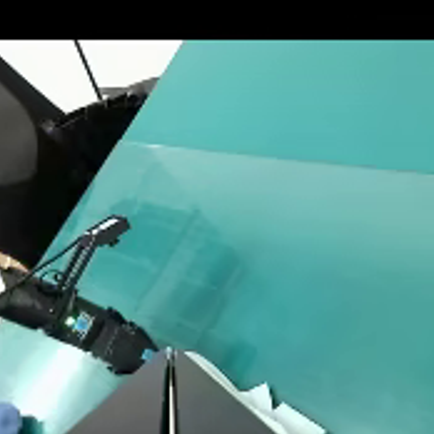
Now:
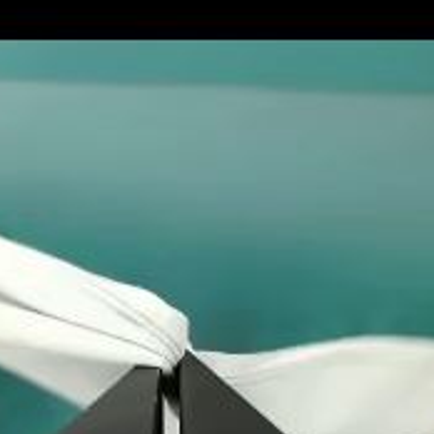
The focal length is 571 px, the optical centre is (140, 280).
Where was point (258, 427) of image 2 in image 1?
on the gripper
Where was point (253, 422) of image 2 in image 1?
on the gripper
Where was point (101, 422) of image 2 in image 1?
on the gripper
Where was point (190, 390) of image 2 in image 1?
on the gripper
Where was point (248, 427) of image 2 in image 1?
on the gripper
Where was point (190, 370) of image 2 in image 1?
on the gripper
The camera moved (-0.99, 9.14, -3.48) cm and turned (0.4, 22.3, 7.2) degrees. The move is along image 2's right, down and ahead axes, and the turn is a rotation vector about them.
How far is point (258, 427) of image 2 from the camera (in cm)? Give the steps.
Match in image 1: it moves with the camera, so can't triangulate
Depth by eye ≈ 11.4 cm
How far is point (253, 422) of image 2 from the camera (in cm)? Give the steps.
Match in image 1: it moves with the camera, so can't triangulate
Depth by eye ≈ 11.6 cm
